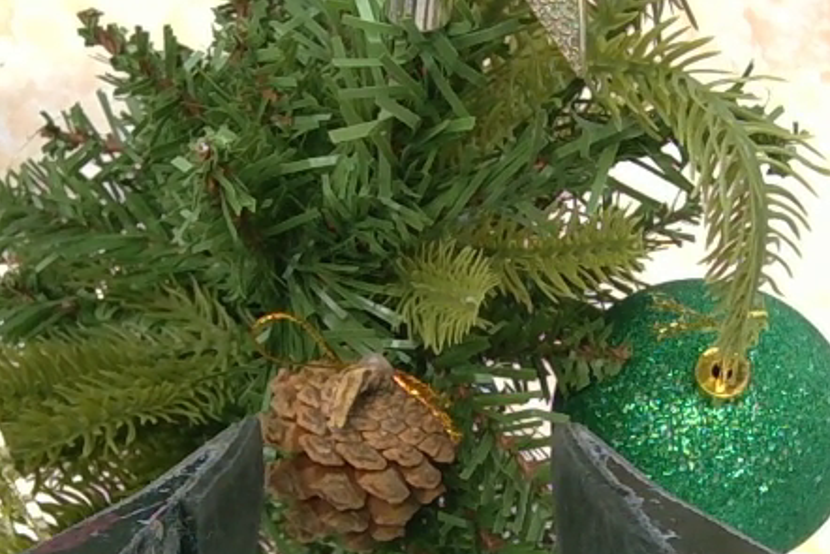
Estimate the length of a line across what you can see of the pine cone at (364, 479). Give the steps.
True span ≈ 3.6 cm
Opposite edges: (346, 369), (375, 541)
Apparent span = √((375 - 346)² + (541 - 369)²) = 174 px
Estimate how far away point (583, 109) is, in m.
0.14
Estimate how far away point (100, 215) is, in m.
0.21
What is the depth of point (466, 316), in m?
0.14
